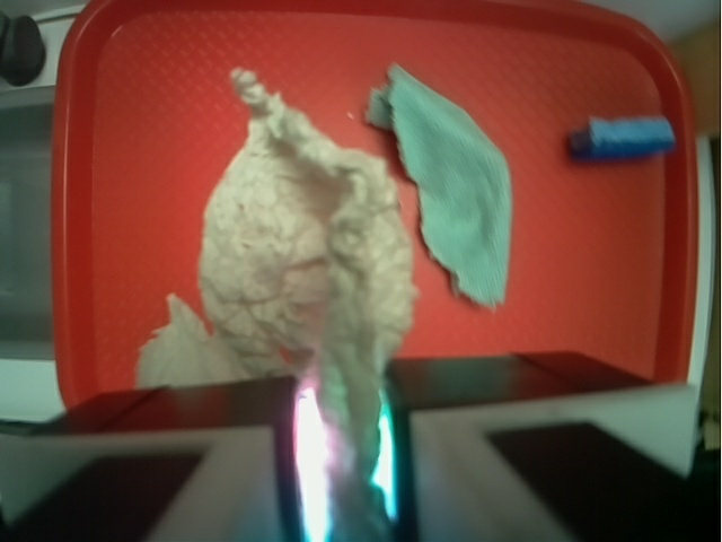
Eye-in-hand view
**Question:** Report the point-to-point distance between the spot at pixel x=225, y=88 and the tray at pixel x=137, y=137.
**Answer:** ~59 millimetres

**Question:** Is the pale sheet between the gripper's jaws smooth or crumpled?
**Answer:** It is crumpled.

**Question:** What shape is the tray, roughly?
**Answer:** A rectangle with rounded corners

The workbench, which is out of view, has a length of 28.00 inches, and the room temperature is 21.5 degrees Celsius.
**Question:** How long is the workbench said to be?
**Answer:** 28.00 inches

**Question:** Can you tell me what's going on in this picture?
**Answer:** A gripper is over a red tray with a pale crumpled sheet between its jaws, and a greenish scrap and a small blue object also lie on the tray.

